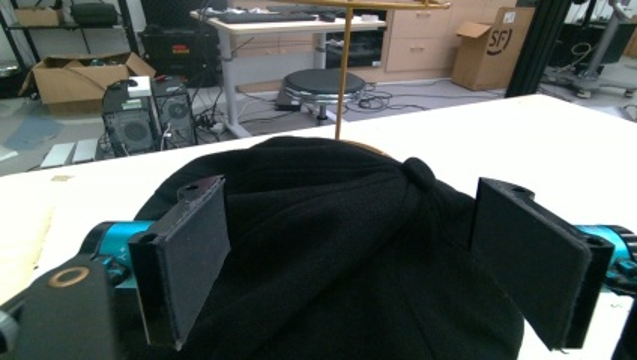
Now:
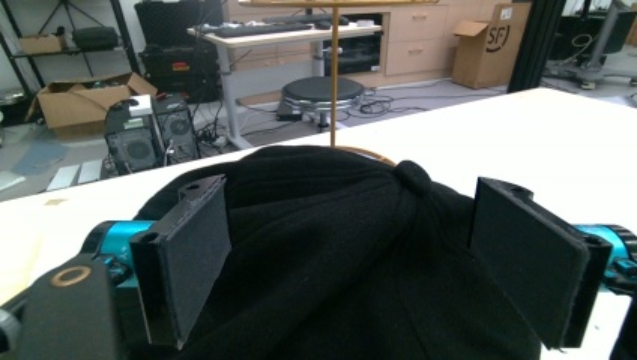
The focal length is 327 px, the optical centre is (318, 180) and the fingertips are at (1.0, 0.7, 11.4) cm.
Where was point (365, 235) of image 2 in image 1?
[372, 224]
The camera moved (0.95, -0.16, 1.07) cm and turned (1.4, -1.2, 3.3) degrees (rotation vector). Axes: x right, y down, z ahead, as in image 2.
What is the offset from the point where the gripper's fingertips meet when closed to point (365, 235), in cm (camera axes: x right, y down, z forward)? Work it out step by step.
Match in image 1: (372, 224)
Lens distortion: small
Without the rotation = (372, 224) rotated by (-1.4, 1.2, -3.3) degrees = (382, 229)
Shift in x = 382 - 365 = 17 px
Pixels from centre = 382 - 318 = 64 px
Depth = (focal length * move right - pixels from centre * move ahead) / shift = (327 * 0.95 - 64 * 1.07) / 17 = (310.65 - 68.48) / 17 = 242.17 / 17 = 14.2 cm
Right of the camera = (x - centre x) * depth / focal length = (365 - 318) * 14.2 / 327 = 2.0 cm
Down from the camera = (y - centre y) * depth / focal length = (235 - 180) * 14.2 / 327 = 2.4 cm
From the fingertips = (right, down, depth) - fingertips = (2.0, 2.4, 14.2) - (1.0, 0.7, 11.4) = (1.0, 1.7, 2.8) cm
Would closing now pinch that exact spot? no
